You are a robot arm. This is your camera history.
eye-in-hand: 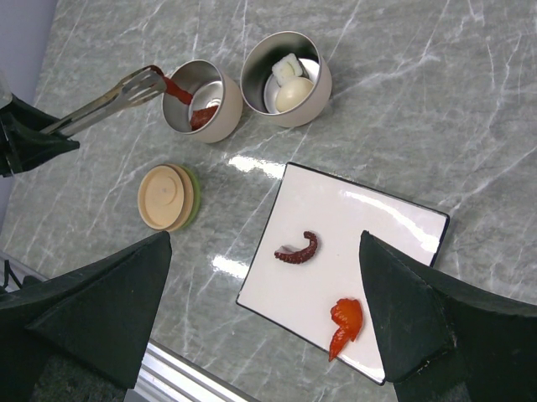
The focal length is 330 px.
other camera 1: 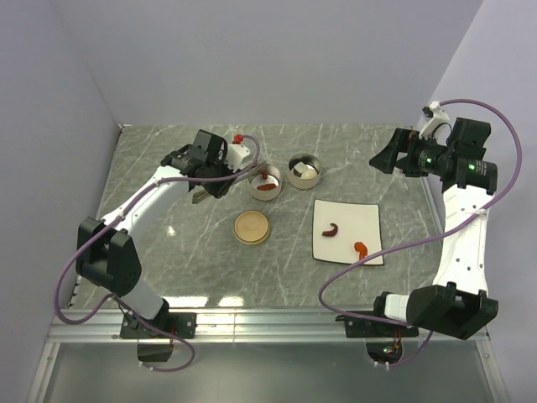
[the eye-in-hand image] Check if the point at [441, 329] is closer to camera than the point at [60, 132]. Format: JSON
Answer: {"value": true}
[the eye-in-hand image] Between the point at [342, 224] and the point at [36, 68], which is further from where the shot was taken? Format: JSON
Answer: {"value": "point at [36, 68]"}
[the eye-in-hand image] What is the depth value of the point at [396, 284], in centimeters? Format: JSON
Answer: {"value_cm": 10.3}
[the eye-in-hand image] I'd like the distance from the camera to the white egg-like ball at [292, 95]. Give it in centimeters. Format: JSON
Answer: {"value_cm": 44.4}
